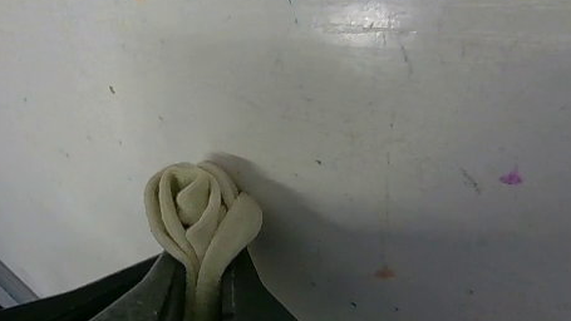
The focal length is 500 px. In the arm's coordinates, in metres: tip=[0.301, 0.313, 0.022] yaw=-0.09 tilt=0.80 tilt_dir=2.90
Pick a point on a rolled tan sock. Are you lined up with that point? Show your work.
Rolled tan sock: pixel (198, 211)
Spot straight below the gripper: (234, 231)
Error right in the picture ~ 0.002 m
Error up in the picture ~ 0.022 m
Picture right, in the arm's axes = (cos(yaw), sin(yaw)) = (cos(-0.09), sin(-0.09)) = (0.996, -0.090)
Picture up, in the arm's axes = (-sin(yaw), cos(yaw)) = (0.090, 0.996)
Move = error right * picture right + error up * picture up = 0.002 * (0.996, -0.090) + 0.022 * (0.090, 0.996) = (0.004, 0.022) m
Target = tip + move = (0.301, 0.313) + (0.004, 0.022) = (0.305, 0.335) m
Length of the move = sqrt(0.004**2 + 0.022**2) = 0.022 m
Lined up (within 0.02 m)? 0.022 >= 0.02, so no
